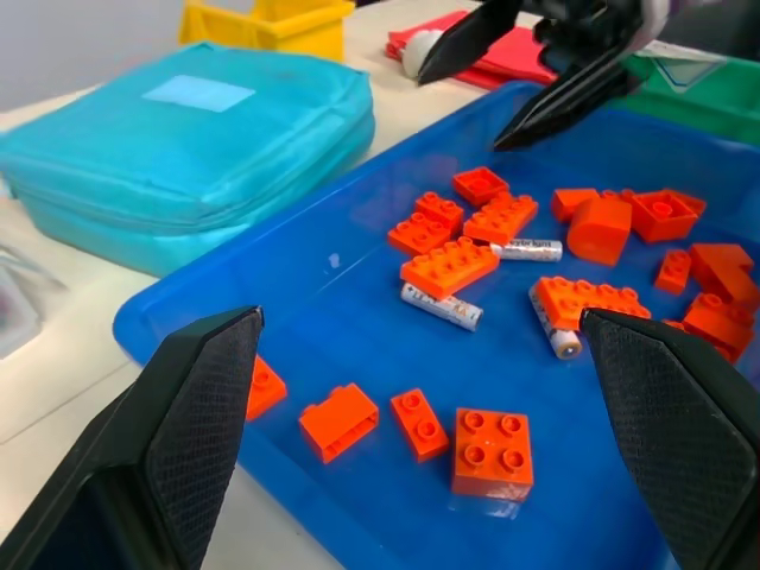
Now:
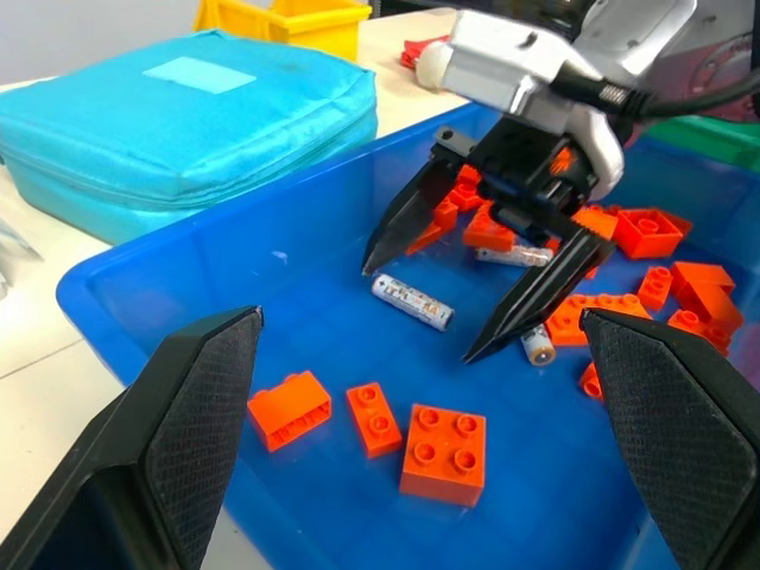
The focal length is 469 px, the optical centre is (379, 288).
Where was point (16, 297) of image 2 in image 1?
[50, 330]
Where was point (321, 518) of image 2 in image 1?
[382, 526]
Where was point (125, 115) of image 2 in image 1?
[137, 143]
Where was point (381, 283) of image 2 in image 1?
[409, 288]
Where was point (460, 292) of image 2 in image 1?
[485, 292]
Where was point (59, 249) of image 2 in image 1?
[84, 278]
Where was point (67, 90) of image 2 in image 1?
[73, 121]
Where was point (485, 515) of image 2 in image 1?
[537, 509]
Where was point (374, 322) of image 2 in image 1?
[404, 327]
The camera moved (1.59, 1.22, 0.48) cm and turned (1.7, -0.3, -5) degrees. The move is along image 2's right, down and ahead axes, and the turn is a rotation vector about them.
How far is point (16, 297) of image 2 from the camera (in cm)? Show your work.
Match in image 1: (50, 330)
Lens distortion: small
With the camera's turn undone = (50, 330) rotated by (-1.7, 0.3, 5) degrees = (50, 315)
Disparity in x = 50 − 16 = 34 px
Pixels from centre = 50 − 379 = -329 px
Depth = (focal length × move right − pixels from centre × move ahead) / disparity = (469 × 1.59 − (-329) × 0.48) / 34 = (745.71 − (-157.92)) / 34 = 903.63 / 34 = 26.6 cm
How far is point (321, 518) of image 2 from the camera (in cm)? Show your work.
Match in image 1: (382, 526)
Lens distortion: small
With the camera's turn undone = (382, 526) rotated by (-1.7, 0.3, 5) degrees = (363, 543)
Disparity in x = 363 − 321 = 42 px
Pixels from centre = 363 − 379 = -16 px
Depth = (focal length × move right − pixels from centre × move ahead) / disparity = (469 × 1.59 − (-16) × 0.48) / 42 = (745.71 − (-7.68)) / 42 = 753.39 / 42 = 17.9 cm
